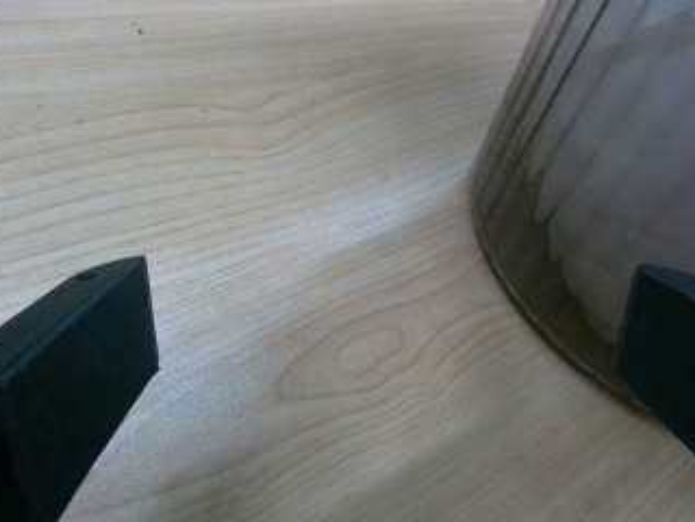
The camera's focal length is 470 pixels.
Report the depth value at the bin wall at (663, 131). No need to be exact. 113 mm
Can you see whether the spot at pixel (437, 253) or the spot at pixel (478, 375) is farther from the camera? The spot at pixel (437, 253)
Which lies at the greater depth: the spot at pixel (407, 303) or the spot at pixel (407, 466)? The spot at pixel (407, 303)
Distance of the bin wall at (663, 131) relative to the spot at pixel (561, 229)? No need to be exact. 39 mm
